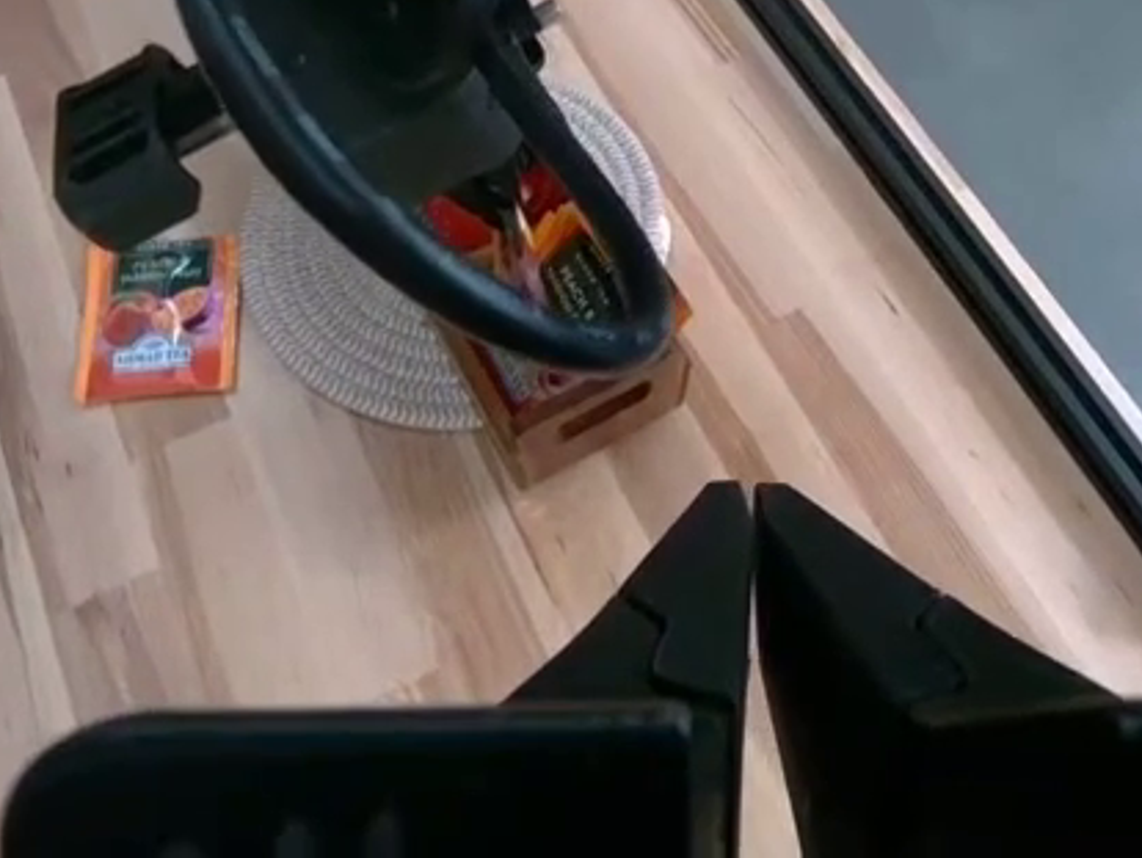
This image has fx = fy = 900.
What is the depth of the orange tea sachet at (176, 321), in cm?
39.3
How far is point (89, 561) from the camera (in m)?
0.353
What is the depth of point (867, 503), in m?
0.384
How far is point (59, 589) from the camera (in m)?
0.348
